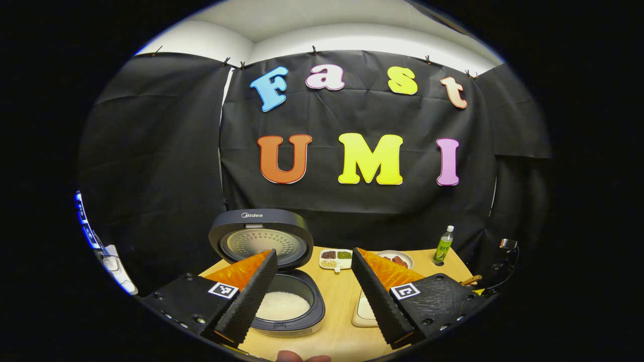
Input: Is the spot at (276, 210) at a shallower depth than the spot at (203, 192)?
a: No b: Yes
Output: b
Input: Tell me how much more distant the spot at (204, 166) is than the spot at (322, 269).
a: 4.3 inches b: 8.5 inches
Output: b
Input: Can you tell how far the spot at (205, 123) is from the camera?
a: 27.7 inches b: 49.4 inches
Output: a
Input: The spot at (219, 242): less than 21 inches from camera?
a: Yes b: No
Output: a
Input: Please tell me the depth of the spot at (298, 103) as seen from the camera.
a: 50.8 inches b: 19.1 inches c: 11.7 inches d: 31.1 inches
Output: d
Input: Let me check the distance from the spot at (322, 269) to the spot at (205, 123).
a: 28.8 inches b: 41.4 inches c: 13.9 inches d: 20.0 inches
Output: b
